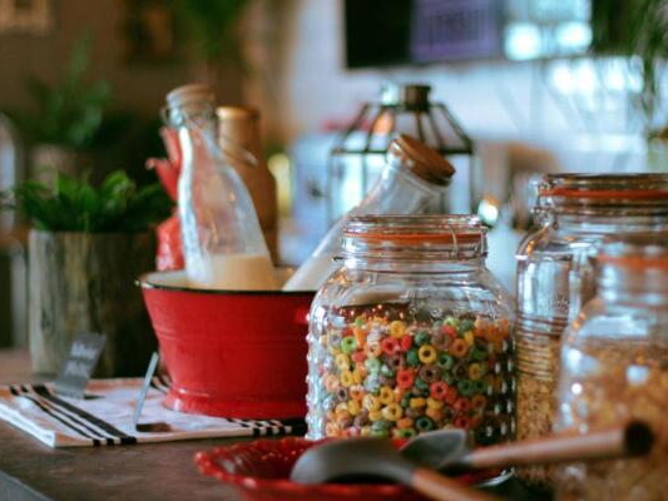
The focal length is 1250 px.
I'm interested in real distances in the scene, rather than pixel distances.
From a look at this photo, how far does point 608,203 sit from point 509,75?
3.63 metres

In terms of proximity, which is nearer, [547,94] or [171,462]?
[171,462]

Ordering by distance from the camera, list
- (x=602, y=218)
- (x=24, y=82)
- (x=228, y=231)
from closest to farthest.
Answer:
(x=602, y=218) < (x=228, y=231) < (x=24, y=82)

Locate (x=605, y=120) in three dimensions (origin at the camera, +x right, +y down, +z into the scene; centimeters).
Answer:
(87, -42, 400)

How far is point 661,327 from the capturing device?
74 cm

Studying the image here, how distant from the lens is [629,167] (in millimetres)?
3886

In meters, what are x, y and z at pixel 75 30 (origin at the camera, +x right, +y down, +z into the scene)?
(-1.14, -0.97, 5.50)

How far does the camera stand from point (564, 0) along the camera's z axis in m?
3.95

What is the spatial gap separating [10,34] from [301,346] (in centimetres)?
448

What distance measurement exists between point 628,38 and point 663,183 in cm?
197

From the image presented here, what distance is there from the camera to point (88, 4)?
18.1ft

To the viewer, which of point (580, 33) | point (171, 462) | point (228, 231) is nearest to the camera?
point (171, 462)

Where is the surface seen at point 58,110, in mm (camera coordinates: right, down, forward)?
(-1128, -572, 5091)

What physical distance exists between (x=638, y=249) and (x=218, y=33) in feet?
16.2

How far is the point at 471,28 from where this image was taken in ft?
14.4

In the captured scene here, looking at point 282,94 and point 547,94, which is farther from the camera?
point 282,94

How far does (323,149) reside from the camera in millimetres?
4875

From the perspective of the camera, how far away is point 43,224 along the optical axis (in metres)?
1.50

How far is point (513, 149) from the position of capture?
14.3 ft

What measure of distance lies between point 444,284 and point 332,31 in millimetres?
4549

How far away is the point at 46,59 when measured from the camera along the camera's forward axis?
213 inches

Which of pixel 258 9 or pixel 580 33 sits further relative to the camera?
pixel 258 9

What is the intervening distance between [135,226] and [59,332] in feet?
0.53
